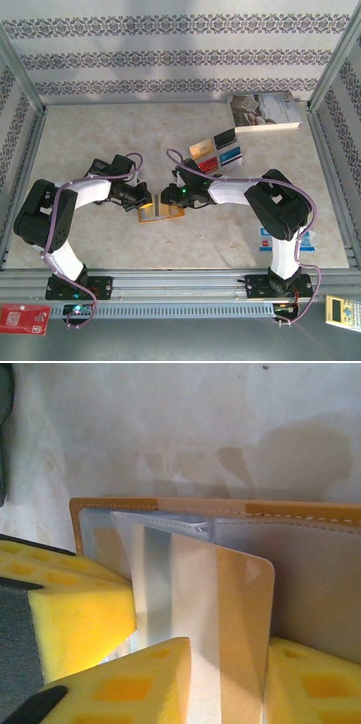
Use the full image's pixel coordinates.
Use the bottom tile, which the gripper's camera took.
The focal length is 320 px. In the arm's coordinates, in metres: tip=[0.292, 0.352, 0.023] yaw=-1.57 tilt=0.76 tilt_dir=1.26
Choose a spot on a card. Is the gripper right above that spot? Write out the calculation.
Card: at (241, 588)
Where the gripper would land: (226, 653)
Error right in the picture: about 0.007 m
Error up in the picture: about 0.023 m
Picture right, in the arm's axes = (cos(yaw), sin(yaw)) = (cos(-1.57), sin(-1.57)) = (0.001, -1.000)
Picture up, in the arm's axes = (-sin(yaw), cos(yaw)) = (1.000, 0.001)
Move = error right * picture right + error up * picture up = 0.007 * (0.001, -1.000) + 0.023 * (1.000, 0.001) = (0.023, -0.007) m
New position = tip + move = (0.292, 0.352) + (0.023, -0.007) = (0.315, 0.345) m
Length of the move = sqrt(0.023^2 + (-0.007)^2) = 0.024 m
Lined up (within 0.02 m)? 0.024 >= 0.02, so no
